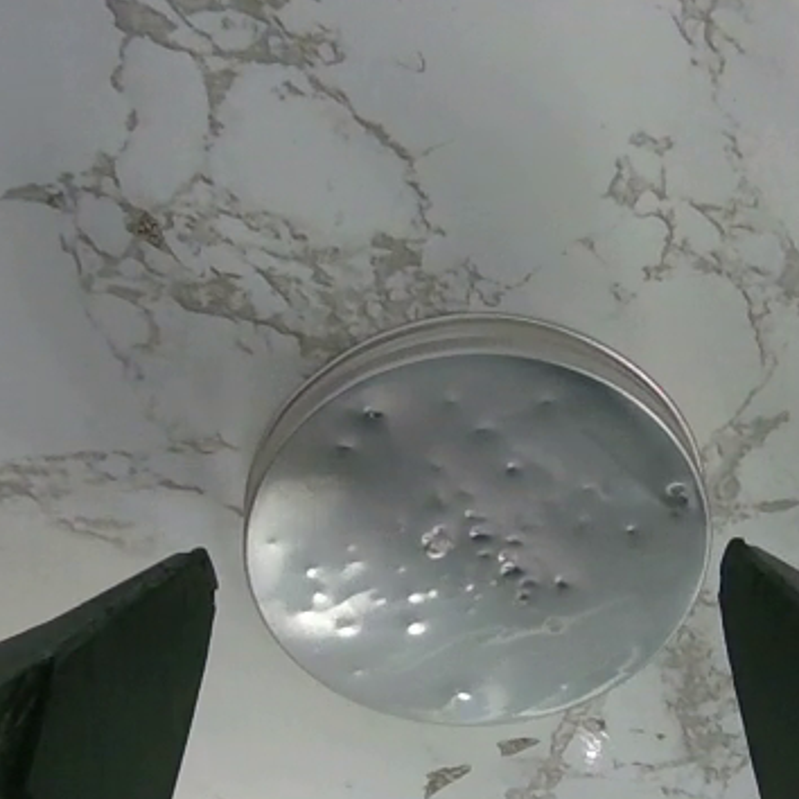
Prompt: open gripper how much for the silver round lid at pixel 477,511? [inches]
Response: 2.9 inches

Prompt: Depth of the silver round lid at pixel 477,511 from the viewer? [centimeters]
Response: 13.8 centimeters

